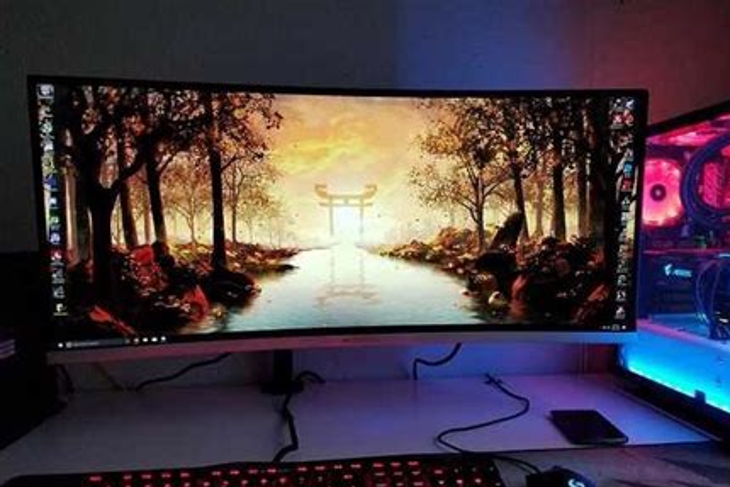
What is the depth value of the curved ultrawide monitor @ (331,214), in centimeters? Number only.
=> 110.0
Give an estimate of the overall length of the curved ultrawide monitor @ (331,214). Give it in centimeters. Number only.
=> 75.1
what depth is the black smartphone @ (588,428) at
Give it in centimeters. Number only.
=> 105.0
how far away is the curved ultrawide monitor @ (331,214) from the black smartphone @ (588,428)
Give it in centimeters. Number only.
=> 41.8
